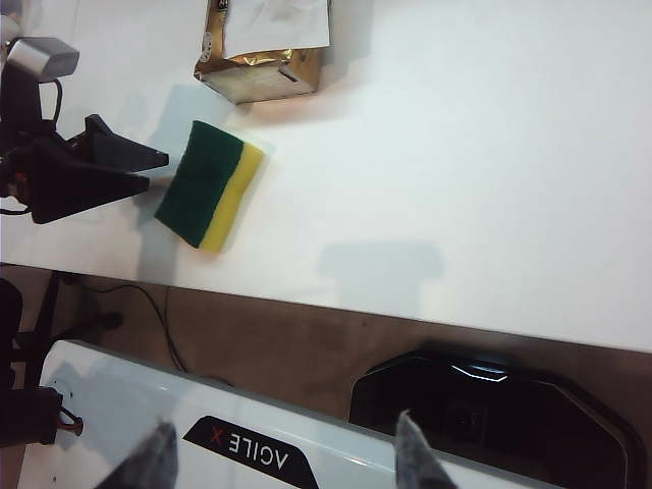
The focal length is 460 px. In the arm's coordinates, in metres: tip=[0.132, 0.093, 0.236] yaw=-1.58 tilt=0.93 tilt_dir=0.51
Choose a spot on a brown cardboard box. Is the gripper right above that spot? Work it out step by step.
Brown cardboard box: at (266, 75)
Going straight down, the gripper lands at: (615, 360)
Offset right in the image ~ -0.172 m
Offset up in the image ~ 0.227 m
Image right, in the arm's axes = (cos(yaw), sin(yaw)) = (cos(-1.58), sin(-1.58)) = (-0.009, -1.000)
Image up, in the arm's axes = (-sin(yaw), cos(yaw)) = (1.000, -0.009)
Move = offset right * image right + offset up * image up = -0.172 * (-0.009, -1.000) + 0.227 * (1.000, -0.009) = (0.229, 0.170) m
Target = tip + move = (0.132, 0.093) + (0.229, 0.170) = (0.361, 0.263) m
Length of the move = sqrt(0.229**2 + 0.170**2) = 0.285 m
Lined up (within 0.02 m)? 0.285 >= 0.02, so no
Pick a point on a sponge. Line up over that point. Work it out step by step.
Sponge: at (218, 165)
Going straight down, the gripper lands at: (615, 360)
Offset right in the image ~ -0.235 m
Offset up in the image ~ 0.168 m
Image right, in the arm's axes = (cos(yaw), sin(yaw)) = (cos(-1.58), sin(-1.58)) = (-0.009, -1.000)
Image up, in the arm's axes = (-sin(yaw), cos(yaw)) = (1.000, -0.009)
Move = offset right * image right + offset up * image up = -0.235 * (-0.009, -1.000) + 0.168 * (1.000, -0.009) = (0.170, 0.233) m
Target = tip + move = (0.132, 0.093) + (0.170, 0.233) = (0.302, 0.326) m
Length of the move = sqrt(0.170**2 + 0.233**2) = 0.288 m
Lined up to begin with (within 0.02 m)? 0.288 >= 0.02, so no
